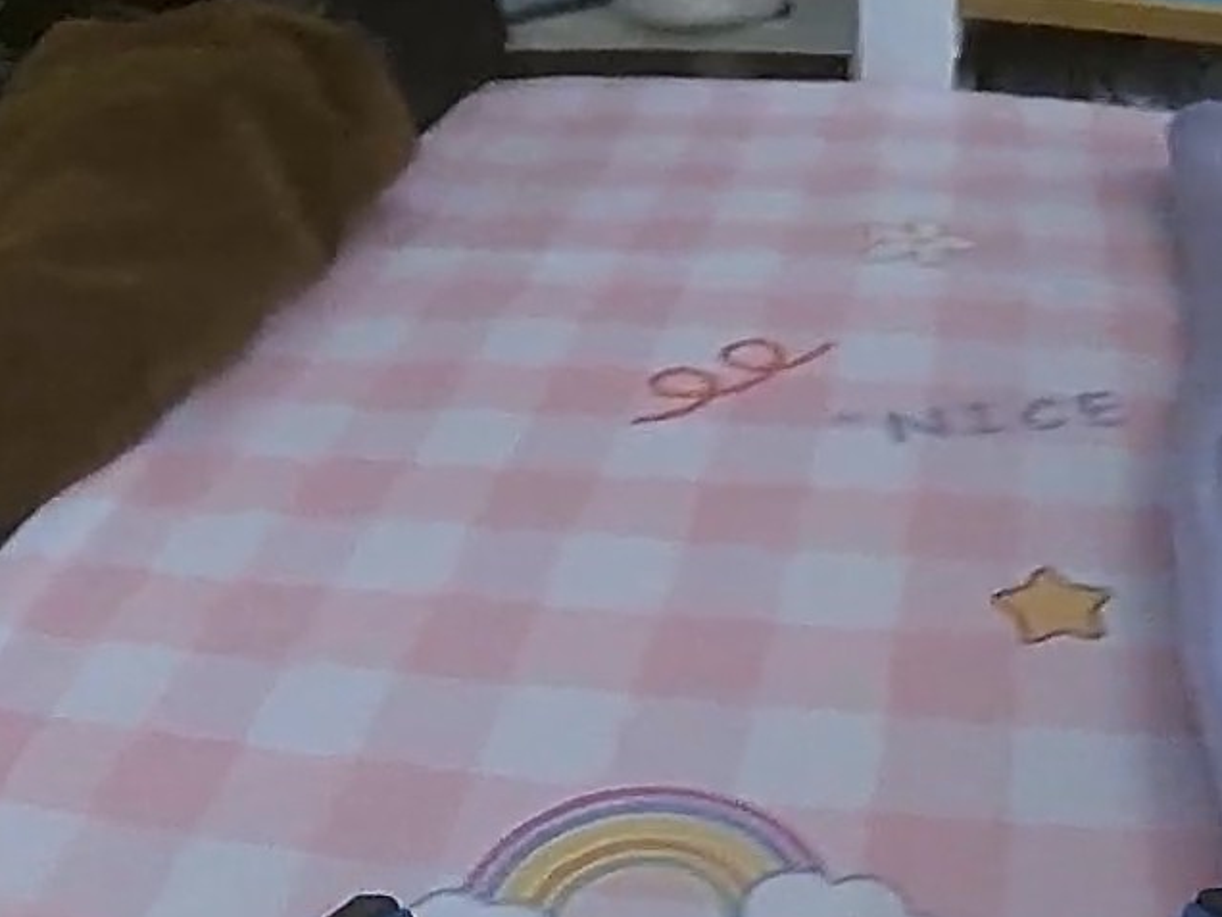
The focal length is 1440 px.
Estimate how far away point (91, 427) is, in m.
0.360
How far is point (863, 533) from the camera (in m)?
0.337
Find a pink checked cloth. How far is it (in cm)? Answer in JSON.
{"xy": [663, 573], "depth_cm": 32.7}
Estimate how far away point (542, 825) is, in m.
0.266
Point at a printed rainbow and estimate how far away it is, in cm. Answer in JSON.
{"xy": [696, 835], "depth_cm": 26.3}
